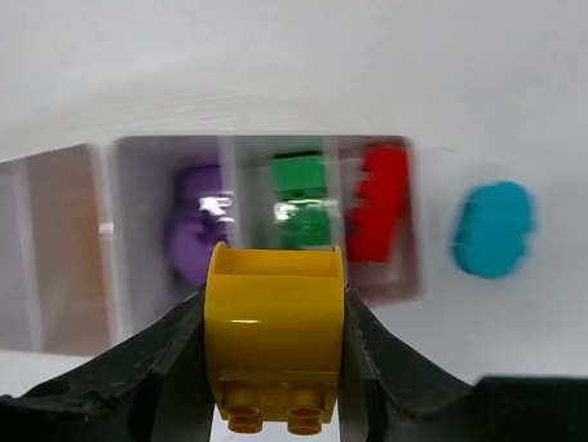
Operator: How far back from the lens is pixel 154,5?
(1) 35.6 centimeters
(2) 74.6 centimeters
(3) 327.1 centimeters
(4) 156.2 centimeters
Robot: 1
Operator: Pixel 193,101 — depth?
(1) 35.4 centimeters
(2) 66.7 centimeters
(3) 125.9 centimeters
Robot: 1
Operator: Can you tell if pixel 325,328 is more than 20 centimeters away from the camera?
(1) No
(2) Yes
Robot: 1
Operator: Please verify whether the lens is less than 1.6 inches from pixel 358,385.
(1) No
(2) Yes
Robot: 1
